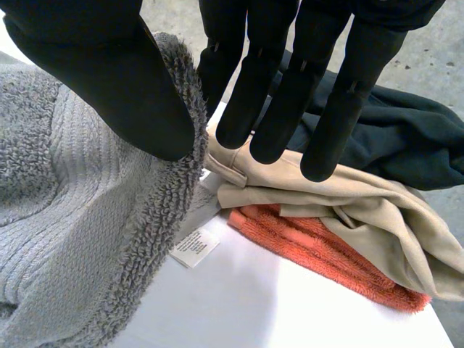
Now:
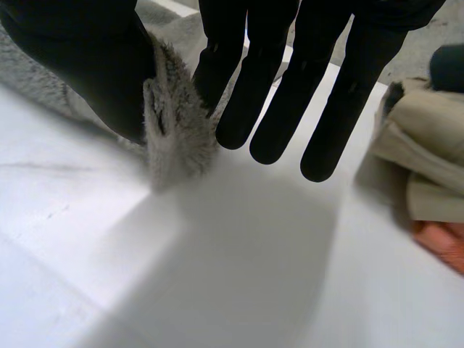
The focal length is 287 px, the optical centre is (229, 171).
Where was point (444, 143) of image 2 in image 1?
[226, 162]
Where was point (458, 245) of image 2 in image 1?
[247, 222]
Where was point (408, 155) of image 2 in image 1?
[213, 170]
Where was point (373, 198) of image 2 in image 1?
[205, 199]
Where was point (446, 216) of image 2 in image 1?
[237, 205]
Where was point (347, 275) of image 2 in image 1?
[176, 246]
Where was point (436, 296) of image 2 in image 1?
[230, 253]
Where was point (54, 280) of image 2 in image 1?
out of view
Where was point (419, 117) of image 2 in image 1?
[214, 148]
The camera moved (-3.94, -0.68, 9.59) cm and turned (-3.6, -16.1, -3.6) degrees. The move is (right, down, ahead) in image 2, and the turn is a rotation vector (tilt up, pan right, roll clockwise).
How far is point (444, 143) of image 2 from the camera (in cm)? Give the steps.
Same point in image 1: (226, 162)
Lens distortion: small
Corrected for the turn = (226, 162) rotated by (3.6, 16.1, 3.6) degrees = (310, 146)
Shift in x = 310 − 444 = -134 px
Pixels from centre = 310 − 229 = 81 px
Depth = (focal length × move right − pixels from centre × move ahead) ÷ shift = (287 × (-3.94) − 81 × 9.59) ÷ (-134) = (-1130.78 − 776.79) ÷ (-134) = -1907.57 ÷ (-134) = 14.2 cm
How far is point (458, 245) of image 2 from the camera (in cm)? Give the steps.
Same point in image 1: (247, 222)
Lens distortion: small
Corrected for the turn = (247, 222) rotated by (3.6, 16.1, 3.6) degrees = (328, 210)
Shift in x = 328 − 458 = -130 px
Pixels from centre = 328 − 229 = 99 px
Depth = (focal length × move right − pixels from centre × move ahead) ÷ shift = (287 × (-3.94) − 99 × 9.59) ÷ (-130) = (-1130.78 − 949.41) ÷ (-130) = -2080.19 ÷ (-130) = 16.0 cm
